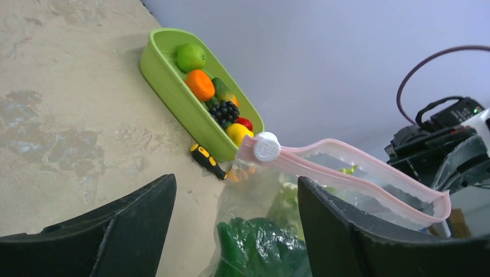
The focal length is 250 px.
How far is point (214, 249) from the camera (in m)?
0.43
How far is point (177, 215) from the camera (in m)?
0.41
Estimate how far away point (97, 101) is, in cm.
40.6
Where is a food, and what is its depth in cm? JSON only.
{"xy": [191, 54], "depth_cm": 65.4}
